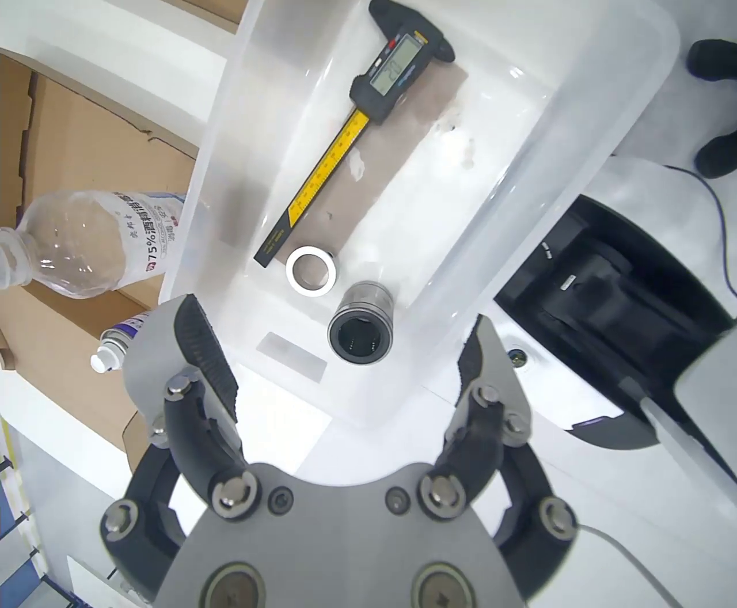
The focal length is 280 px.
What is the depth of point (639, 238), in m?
0.527
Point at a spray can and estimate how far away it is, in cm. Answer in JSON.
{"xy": [117, 338], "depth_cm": 23.2}
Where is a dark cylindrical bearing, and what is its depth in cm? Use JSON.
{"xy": [361, 329], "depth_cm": 21.8}
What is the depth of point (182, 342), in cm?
9.5
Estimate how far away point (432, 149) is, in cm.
22.1
